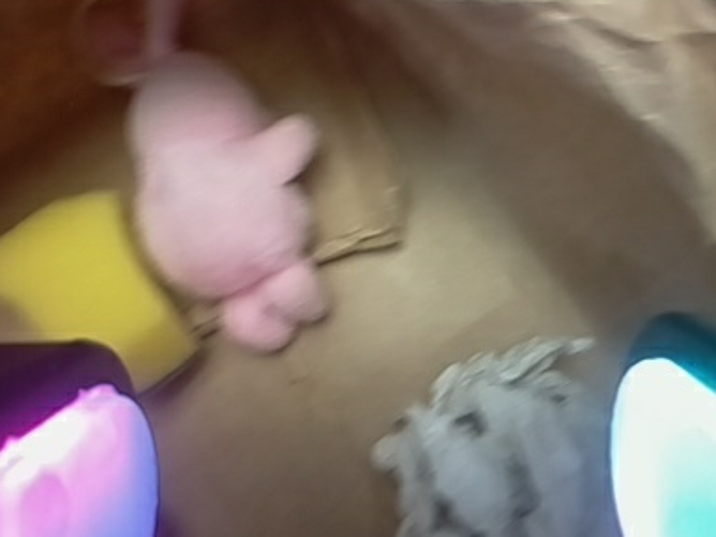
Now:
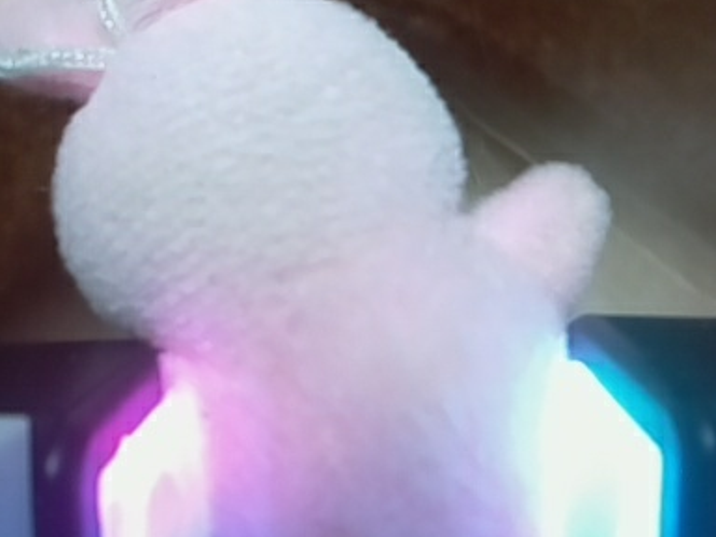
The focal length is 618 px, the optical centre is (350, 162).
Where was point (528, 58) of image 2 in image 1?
[433, 57]
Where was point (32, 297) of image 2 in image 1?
[23, 160]
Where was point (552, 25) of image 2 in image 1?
[450, 37]
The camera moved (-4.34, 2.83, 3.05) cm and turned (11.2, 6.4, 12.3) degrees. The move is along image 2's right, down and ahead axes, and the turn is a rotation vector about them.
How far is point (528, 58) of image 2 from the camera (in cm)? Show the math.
Match in image 1: (433, 57)
Lens distortion: small
Without the rotation = (433, 57) rotated by (-11.2, -6.4, -12.3) degrees = (352, 171)
Parallax in x = 352 - 528 = -176 px
Pixels from centre = 352 - 350 = 2 px
Depth = (focal length * move right - pixels from centre * move ahead) / parallax = (618 * (-4.34) - 2 * 3.05) / (-176) = (-2682.12 - 6.1) / (-176) = -2688.22 / (-176) = 15.3 cm
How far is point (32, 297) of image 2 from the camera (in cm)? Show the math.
Match in image 1: (23, 160)
Lens distortion: too large to triangulate
Estimated depth ~ 15.1 cm
